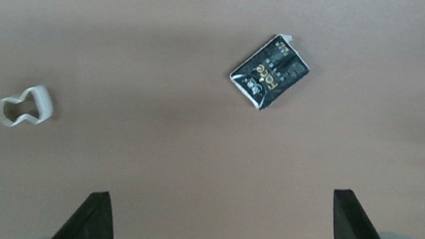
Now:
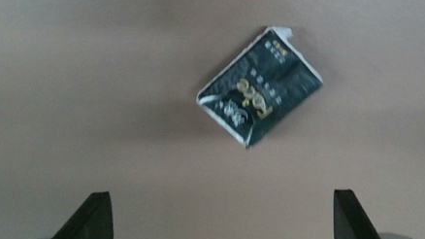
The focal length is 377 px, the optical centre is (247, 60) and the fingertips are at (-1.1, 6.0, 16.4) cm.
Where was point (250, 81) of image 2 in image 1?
[265, 66]
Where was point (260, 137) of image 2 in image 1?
[269, 102]
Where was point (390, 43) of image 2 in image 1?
[353, 49]
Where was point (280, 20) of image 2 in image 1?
[285, 31]
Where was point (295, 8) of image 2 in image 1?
[294, 24]
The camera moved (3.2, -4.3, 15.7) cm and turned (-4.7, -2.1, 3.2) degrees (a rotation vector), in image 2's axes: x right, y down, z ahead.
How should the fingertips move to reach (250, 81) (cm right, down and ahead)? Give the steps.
Match in image 1: (265, 66)
Lens distortion: small
Without the rotation = (265, 66) rotated by (4.7, 2.1, -3.2) degrees = (278, 34)
Shift in y = 34 − 81 = -47 px
Pixels from centre = 34 − 60 = -26 px
Depth = (focal length × move down − pixels from centre × move ahead) ÷ shift = (377 × (-4.3) − (-26) × 15.7) ÷ (-47) = (-1621.1 − (-408.2)) ÷ (-47) = -1212.9 ÷ (-47) = 25.8 cm
Right of the camera = (x − centre x) × depth ÷ focal length = (250 − 247) × 25.8 ÷ 377 = 0.2 cm
Down from the camera = (y − centre y) × depth ÷ focal length = (81 − 60) × 25.8 ÷ 377 = 1.4 cm
Offset = (right, down, depth) − fingertips = (0.2, 1.4, 25.8) − (-1.1, 6.0, 16.4) = (1.3, -4.6, 9.4) cm
Is that point where the fingertips would close? no
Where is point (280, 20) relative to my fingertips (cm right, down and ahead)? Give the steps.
Match in image 1: (285, 31)
Lens distortion: small
Without the rotation = (285, 31) rotated by (4.7, 2.1, -3.2) degrees = (297, -3)
Shift in y = -3 − 20 = -23 px
Pixels from centre = -3 − 60 = -63 px
Depth = (focal length × move down − pixels from centre × move ahead) ÷ shift = (377 × (-4.3) − (-63) × 15.7) ÷ (-23) = (-1621.1 − (-989.1)) ÷ (-23) = -632 ÷ (-23) = 27.5 cm
Right of the camera = (x − centre x) × depth ÷ focal length = (280 − 247) × 27.5 ÷ 377 = 2.4 cm
Down from the camera = (y − centre y) × depth ÷ focal length = (20 − 60) × 27.5 ÷ 377 = -2.9 cm
Offset = (right, down, depth) − fingertips = (2.4, -2.9, 27.5) − (-1.1, 6.0, 16.4) = (3.5, -8.9, 11.1) cm
Is that point where the fingertips would close? no
